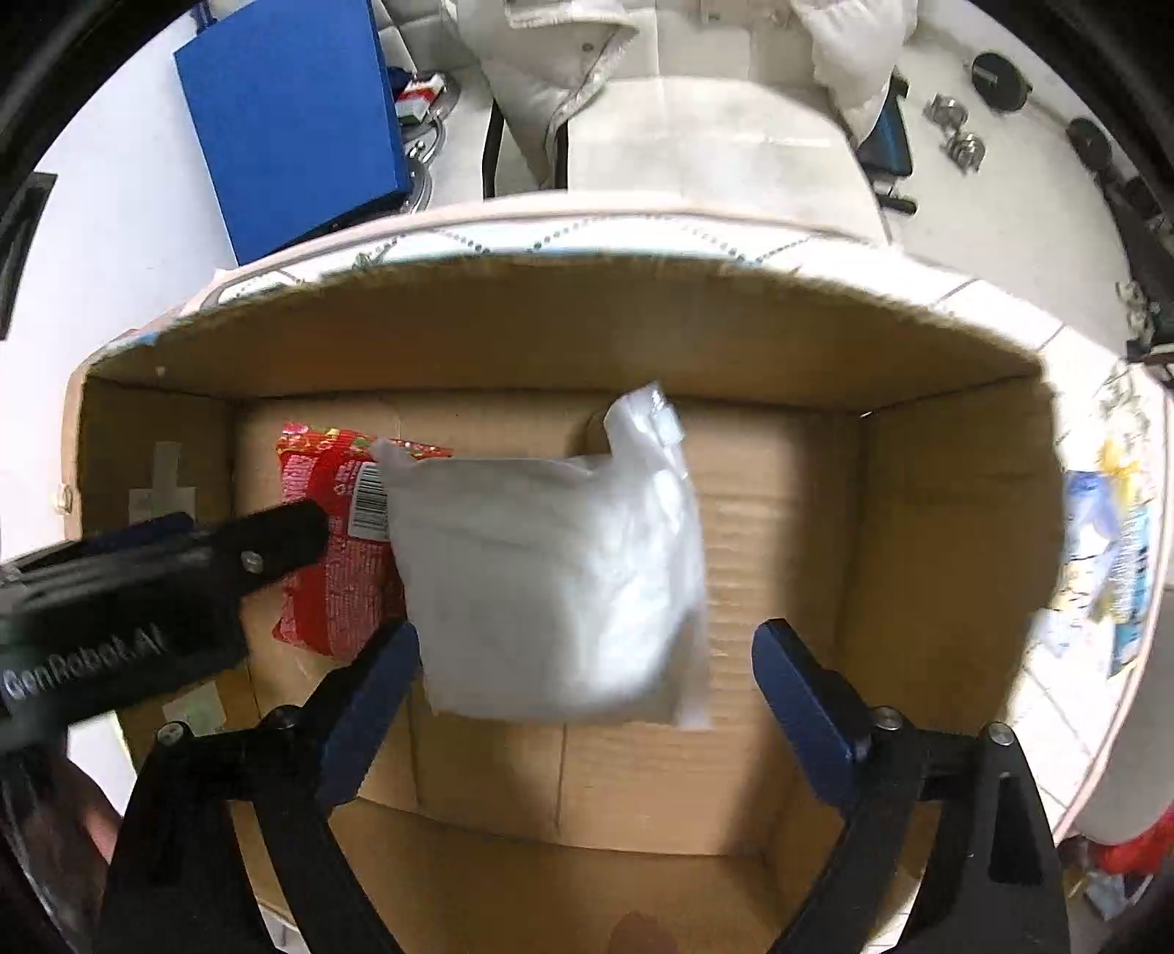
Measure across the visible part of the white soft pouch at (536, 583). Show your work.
Actual size: about 9.7 cm
Endpoints: (407, 610), (704, 550)
Size in the image = sqrt((704 - 407)^2 + (610 - 550)^2) = 303 px
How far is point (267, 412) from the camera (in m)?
0.192
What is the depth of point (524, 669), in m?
0.128
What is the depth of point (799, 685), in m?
0.082
